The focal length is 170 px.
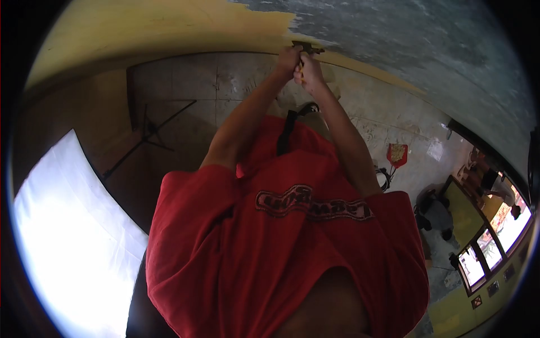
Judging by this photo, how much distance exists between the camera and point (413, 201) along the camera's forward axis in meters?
1.862

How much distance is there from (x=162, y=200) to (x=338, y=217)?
0.884 ft

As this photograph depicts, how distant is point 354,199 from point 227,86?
47.56 inches

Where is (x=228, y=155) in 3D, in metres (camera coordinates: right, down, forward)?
(-0.094, -0.029, 0.324)

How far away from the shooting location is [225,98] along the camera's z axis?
3.903 feet

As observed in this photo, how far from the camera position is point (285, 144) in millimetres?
367

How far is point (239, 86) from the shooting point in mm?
1163

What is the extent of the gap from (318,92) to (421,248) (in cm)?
40.5

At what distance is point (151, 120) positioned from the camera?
1.105 metres

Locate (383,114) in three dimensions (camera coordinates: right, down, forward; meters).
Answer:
(0.948, -0.490, 1.271)

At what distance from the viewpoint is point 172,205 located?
8.36 inches

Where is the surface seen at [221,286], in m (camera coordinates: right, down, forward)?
(-0.054, 0.113, 0.135)

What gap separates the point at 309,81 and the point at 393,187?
1.890 m

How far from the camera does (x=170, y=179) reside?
254mm

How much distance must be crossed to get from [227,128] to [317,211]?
0.251m

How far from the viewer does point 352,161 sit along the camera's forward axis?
0.363 meters

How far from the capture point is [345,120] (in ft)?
1.218
